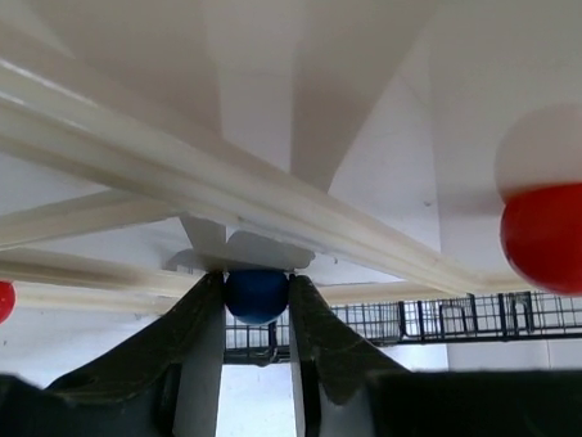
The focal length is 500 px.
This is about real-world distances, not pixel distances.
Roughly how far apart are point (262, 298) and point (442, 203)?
7.3 cm

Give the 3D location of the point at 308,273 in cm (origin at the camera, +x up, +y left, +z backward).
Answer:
(-1.7, -0.6, -15.8)

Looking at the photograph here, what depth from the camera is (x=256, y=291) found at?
140mm

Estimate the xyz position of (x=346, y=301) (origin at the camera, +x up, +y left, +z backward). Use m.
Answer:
(-0.034, -0.023, -0.208)

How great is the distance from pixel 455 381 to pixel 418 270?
9.5 centimetres

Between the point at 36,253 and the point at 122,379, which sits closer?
the point at 122,379

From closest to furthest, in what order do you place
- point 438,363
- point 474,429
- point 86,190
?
1. point 474,429
2. point 86,190
3. point 438,363

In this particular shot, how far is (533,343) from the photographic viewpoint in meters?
0.741

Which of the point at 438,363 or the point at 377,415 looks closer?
the point at 377,415

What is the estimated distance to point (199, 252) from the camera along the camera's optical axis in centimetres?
12.2

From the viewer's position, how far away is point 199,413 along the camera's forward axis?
0.343 ft

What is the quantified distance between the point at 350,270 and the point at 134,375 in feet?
0.276

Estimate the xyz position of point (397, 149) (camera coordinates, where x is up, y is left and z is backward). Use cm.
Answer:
(0.7, -1.1, -5.5)

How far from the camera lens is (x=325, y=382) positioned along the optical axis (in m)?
0.069

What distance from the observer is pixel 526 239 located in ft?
0.238

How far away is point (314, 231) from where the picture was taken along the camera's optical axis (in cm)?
7.9

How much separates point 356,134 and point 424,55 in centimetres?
1.5

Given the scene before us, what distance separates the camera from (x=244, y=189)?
0.060m

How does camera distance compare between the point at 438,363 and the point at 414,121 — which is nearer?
the point at 414,121

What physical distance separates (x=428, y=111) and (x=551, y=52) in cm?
1.1

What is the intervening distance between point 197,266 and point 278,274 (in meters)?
0.023

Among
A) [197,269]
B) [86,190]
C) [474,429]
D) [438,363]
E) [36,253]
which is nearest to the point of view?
[474,429]

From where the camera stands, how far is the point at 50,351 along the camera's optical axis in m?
0.212
